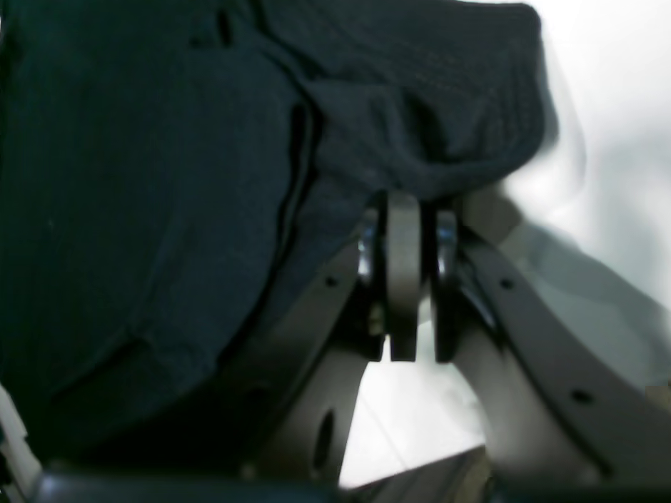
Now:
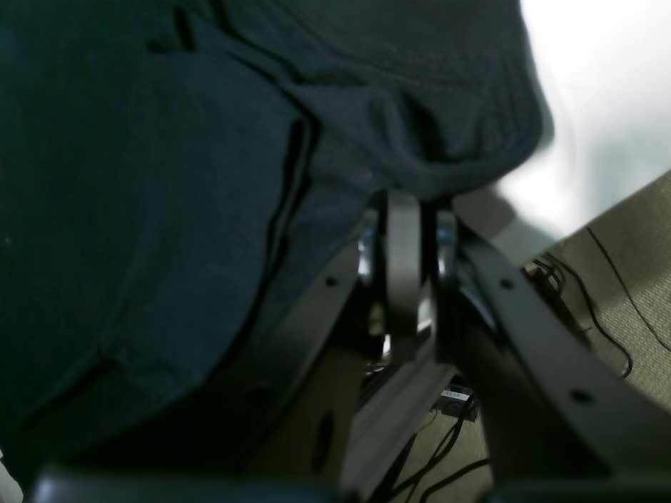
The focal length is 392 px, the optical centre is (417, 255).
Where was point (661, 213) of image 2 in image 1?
out of view
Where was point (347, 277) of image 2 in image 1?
on the gripper
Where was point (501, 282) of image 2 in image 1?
on the gripper
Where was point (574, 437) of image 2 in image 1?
on the gripper
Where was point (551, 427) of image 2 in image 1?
on the gripper
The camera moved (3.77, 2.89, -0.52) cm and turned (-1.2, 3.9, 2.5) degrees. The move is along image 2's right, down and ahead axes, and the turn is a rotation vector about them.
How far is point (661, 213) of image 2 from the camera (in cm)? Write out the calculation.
Same point in image 1: out of view, so can't triangulate
Depth by eye ≈ 73.4 cm
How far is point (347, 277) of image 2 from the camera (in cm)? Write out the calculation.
Same point in image 1: it moves with the camera, so can't triangulate
Depth by eye ≈ 8.8 cm
